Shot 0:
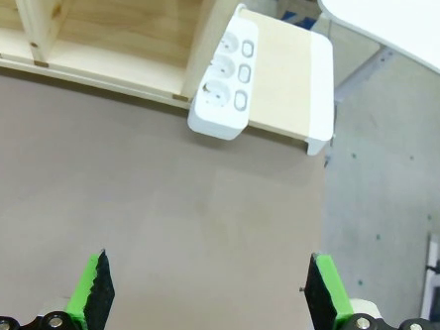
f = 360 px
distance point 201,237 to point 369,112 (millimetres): 1627
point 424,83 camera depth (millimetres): 2058
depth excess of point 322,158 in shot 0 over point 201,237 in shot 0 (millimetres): 90
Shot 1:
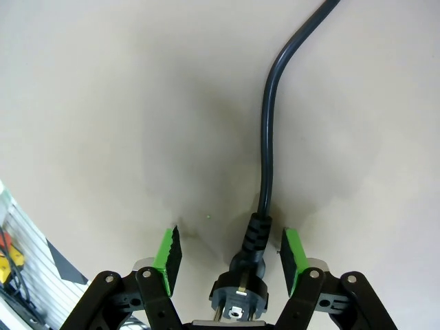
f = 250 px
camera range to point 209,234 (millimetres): 158
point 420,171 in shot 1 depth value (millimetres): 134
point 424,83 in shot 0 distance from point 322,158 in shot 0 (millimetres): 1979
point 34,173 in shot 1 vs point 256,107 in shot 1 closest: point 256,107 in shot 1
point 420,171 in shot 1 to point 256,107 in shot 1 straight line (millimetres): 125
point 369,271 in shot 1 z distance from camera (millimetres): 160
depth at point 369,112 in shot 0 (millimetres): 1819
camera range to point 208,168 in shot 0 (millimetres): 506
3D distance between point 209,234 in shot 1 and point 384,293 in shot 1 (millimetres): 167
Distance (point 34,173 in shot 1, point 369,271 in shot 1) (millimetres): 273
